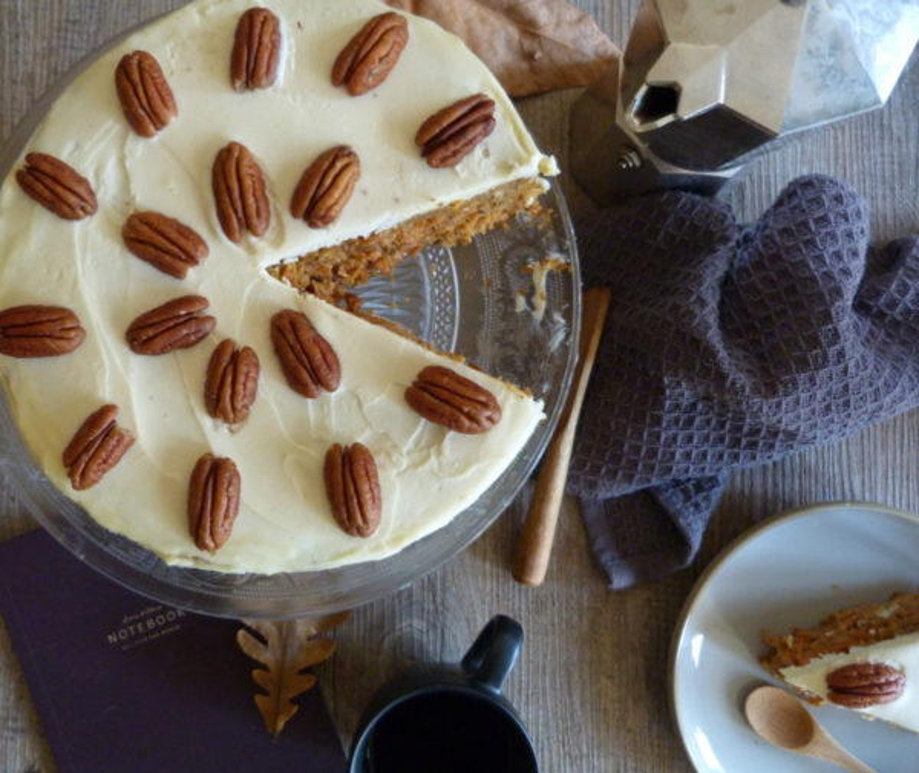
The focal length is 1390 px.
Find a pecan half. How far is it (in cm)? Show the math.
Pixel: (213, 501)
Opposite edges: (209, 550), (216, 456)
Apparent size = √((216 - 209)² + (550 - 456)²) = 94 px
True size ≈ 3.3 cm
Distance from the camera = focal length · true size / apparent size = 1390 · 3.3 / 94 = 48.8 cm
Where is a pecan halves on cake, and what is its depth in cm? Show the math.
Pixel: (241, 193)
Opposite edges: (230, 143), (248, 231)
Apparent size = √((248 - 230)² + (231 - 143)²) = 90 px
True size ≈ 3.2 cm
Distance from the camera = focal length · true size / apparent size = 1390 · 3.2 / 90 = 49.4 cm
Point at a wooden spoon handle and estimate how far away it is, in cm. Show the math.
Pixel: (558, 450)
Opposite edges: (524, 582), (604, 288)
Apparent size = √((604 - 524)² + (582 - 288)²) = 305 px
True size ≈ 12.4 cm
Distance from the camera = focal length · true size / apparent size = 1390 · 12.4 / 305 = 56.5 cm
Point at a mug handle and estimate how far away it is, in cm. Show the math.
Pixel: (493, 652)
Opposite edges: (478, 683), (512, 619)
Apparent size = √((512 - 478)² + (683 - 619)²) = 72 px
True size ≈ 2.8 cm
Distance from the camera = focal length · true size / apparent size = 1390 · 2.8 / 72 = 54.1 cm
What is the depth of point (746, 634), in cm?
57.5
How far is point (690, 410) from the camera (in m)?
0.559
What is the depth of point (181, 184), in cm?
49.8
